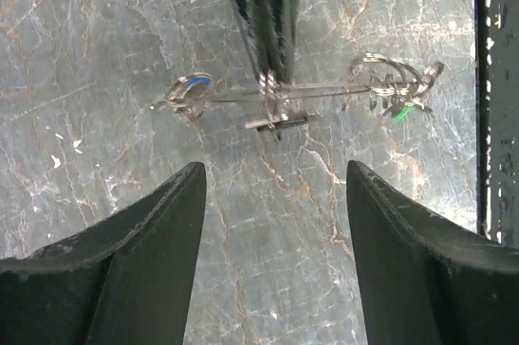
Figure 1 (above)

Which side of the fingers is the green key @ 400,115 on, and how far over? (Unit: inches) Right: 3.9 in
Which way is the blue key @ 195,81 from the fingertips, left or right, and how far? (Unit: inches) Left: 2.6 in
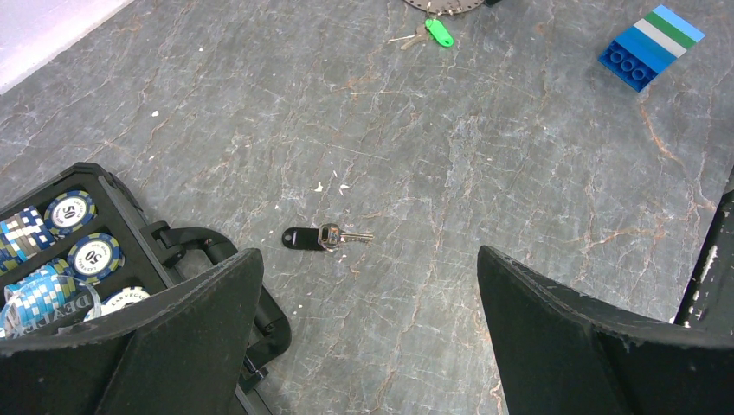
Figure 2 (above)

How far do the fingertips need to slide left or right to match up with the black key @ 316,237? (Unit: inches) Left: 2.0 in
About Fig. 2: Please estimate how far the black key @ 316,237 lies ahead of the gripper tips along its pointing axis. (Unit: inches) 5.0 in
